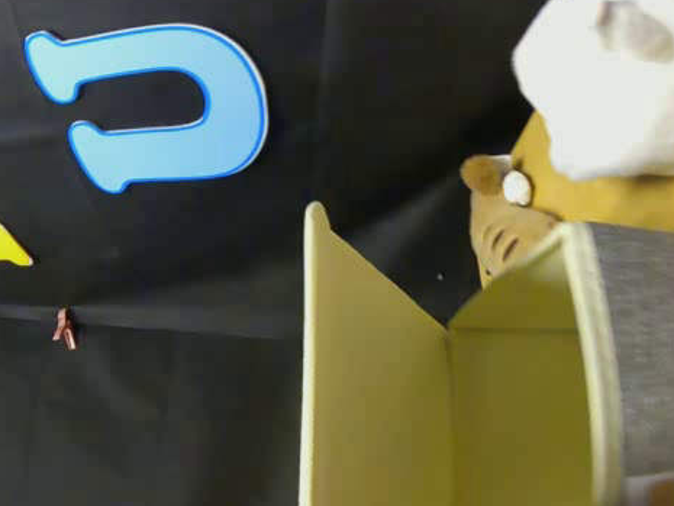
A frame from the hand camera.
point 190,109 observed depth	0.594 metres
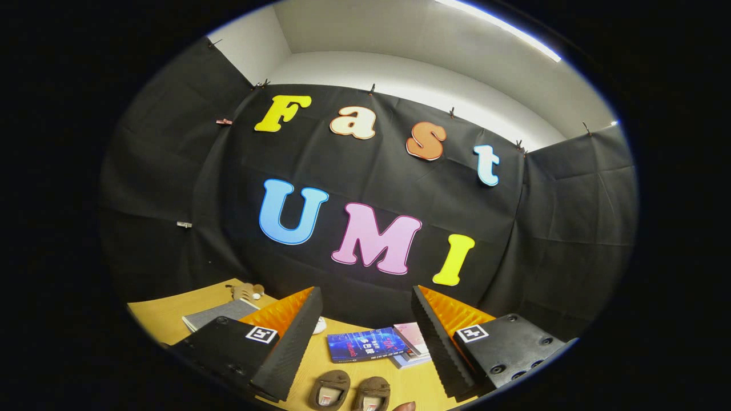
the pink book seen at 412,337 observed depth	0.560 metres
